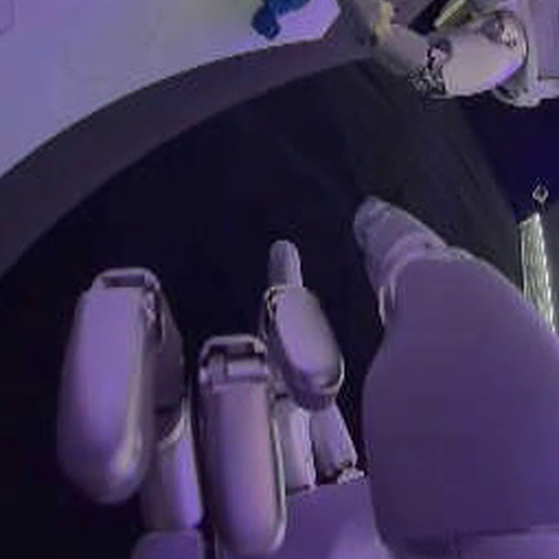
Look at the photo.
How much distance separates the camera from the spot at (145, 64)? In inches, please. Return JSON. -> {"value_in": 7.5}
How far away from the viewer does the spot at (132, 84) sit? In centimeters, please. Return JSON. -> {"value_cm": 19.6}
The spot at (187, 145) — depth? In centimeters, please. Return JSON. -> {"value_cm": 32.8}
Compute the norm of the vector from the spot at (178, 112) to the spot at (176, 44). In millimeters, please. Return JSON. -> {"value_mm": 109}
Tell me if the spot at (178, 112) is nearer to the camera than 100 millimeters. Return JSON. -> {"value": false}
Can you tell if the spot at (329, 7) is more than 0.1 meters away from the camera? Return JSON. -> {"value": true}
